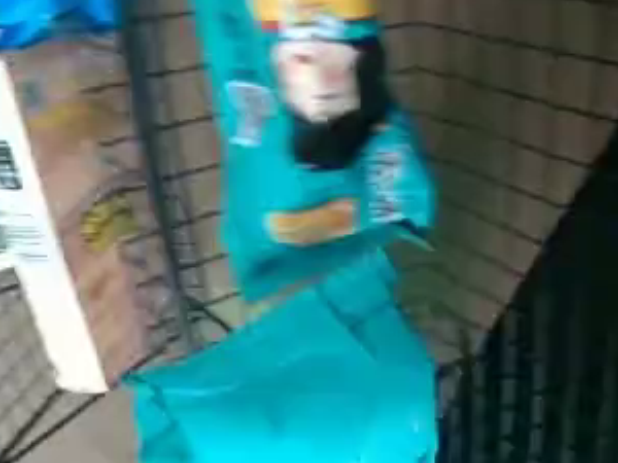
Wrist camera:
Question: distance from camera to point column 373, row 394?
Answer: ~124 millimeters

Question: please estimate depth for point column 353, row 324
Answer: ~130 millimeters

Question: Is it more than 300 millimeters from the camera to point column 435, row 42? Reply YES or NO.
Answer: YES

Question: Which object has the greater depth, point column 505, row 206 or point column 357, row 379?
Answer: Point column 505, row 206

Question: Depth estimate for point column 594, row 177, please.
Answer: ~871 millimeters

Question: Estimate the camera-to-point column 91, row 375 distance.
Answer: ~374 millimeters

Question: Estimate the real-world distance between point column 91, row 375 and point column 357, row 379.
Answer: ~276 millimeters

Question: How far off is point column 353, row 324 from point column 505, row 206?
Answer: ~710 millimeters

